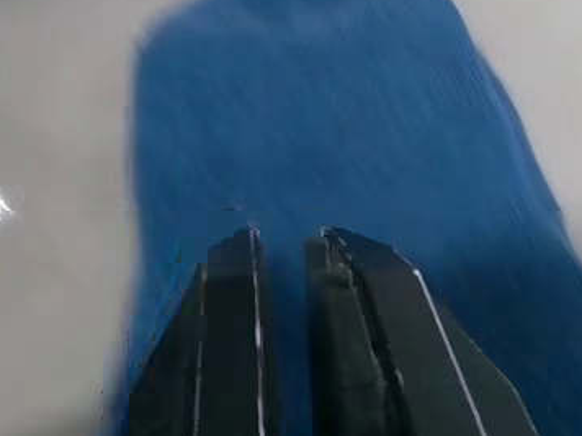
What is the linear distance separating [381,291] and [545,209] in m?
0.052

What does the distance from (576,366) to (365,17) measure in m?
0.081

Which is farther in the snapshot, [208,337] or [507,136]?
[507,136]

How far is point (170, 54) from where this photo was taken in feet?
0.439

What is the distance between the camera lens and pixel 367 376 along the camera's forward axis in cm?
6.6

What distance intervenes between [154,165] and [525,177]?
6.8cm

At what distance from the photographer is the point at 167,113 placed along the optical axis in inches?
4.97

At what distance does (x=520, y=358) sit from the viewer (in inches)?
3.67

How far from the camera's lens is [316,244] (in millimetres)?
88

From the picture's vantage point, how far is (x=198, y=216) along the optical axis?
11.4 cm

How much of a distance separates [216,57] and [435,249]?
0.060 m

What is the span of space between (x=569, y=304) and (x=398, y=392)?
1.87 inches

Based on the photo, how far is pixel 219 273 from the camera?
7.8cm

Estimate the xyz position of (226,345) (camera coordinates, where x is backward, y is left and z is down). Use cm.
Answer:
(-6.7, 0.7, 1.3)

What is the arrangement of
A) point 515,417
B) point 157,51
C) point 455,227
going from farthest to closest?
1. point 157,51
2. point 455,227
3. point 515,417

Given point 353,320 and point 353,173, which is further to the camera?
point 353,173

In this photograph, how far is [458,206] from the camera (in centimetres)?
11.1

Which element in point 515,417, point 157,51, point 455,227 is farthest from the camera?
point 157,51

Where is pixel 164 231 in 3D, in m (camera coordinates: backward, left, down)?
(-0.118, 0.024, 0.002)

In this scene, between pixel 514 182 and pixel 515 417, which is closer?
pixel 515 417

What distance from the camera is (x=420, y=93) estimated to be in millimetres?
126

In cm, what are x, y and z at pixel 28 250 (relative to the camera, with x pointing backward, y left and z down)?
(-12.7, 5.3, 0.7)

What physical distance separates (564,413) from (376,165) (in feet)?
0.161
